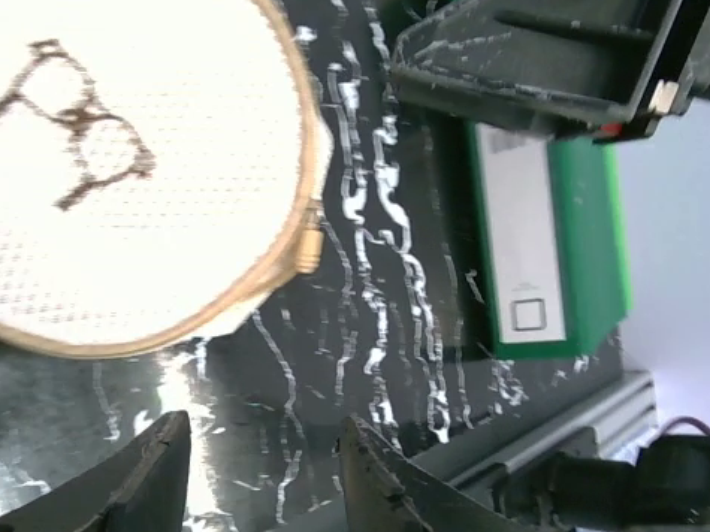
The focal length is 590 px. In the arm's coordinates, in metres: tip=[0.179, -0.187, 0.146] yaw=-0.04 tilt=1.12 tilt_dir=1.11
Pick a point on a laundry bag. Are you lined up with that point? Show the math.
Laundry bag: pixel (63, 166)
Where the gripper would land if it went straight down: (63, 416)
Offset right in the picture ≈ -0.028 m
Offset up in the picture ≈ 0.085 m
Picture right, in the arm's axes = (cos(yaw), sin(yaw)) = (cos(-0.04), sin(-0.04)) = (0.999, -0.040)
Picture up, in the arm's axes = (-sin(yaw), cos(yaw)) = (0.040, 0.999)
Move = offset right × picture right + offset up × picture up = -0.028 × (0.999, -0.040) + 0.085 × (0.040, 0.999) = (-0.025, 0.086) m
Goal = tip + move = (0.179, -0.187) + (-0.025, 0.086) = (0.154, -0.101) m
Distance to move = √((-0.025)² + 0.086²) = 0.090 m
Lined up (within 0.02 m)? 0.090 ≥ 0.02, so no
